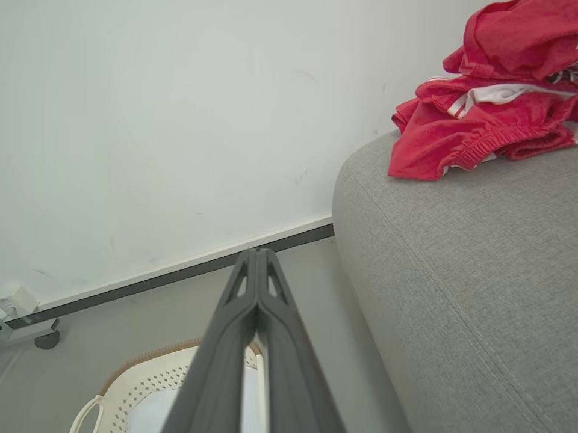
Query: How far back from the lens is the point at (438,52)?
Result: 647 mm
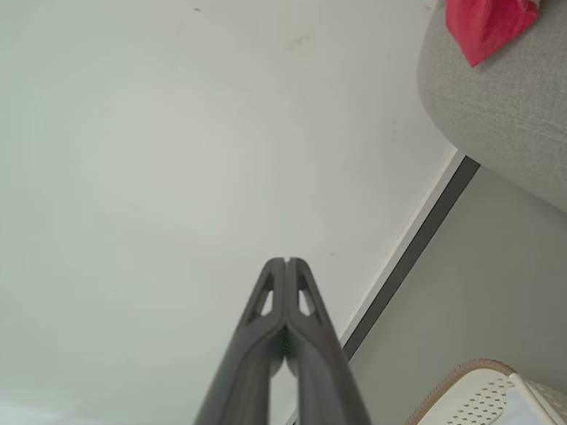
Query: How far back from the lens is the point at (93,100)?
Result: 613 mm
